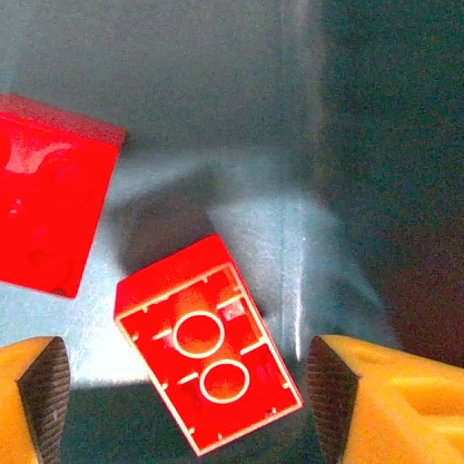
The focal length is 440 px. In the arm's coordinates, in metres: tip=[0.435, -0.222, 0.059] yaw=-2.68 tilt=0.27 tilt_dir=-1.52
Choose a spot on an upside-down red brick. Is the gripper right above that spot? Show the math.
Upside-down red brick: pixel (208, 358)
Where the gripper would land: (183, 333)
Offset right in the image ≈ 0.007 m
Offset up in the image ≈ -0.009 m
Image right, in the arm's axes = (cos(yaw), sin(yaw)) = (cos(-2.68), sin(-2.68)) = (-0.895, -0.445)
Image up, in the arm's axes = (-sin(yaw), cos(yaw)) = (0.445, -0.895)
Move = offset right × image right + offset up × image up = 0.007 × (-0.895, -0.445) + (-0.009) × (0.445, -0.895) = (-0.010, 0.005) m
New position = tip + move = (0.435, -0.222) + (-0.010, 0.005) = (0.425, -0.217) m
Length of the move = √((-0.010)² + 0.005²) = 0.011 m
Lined up (within 0.02 m)? 0.011 < 0.02, so yes
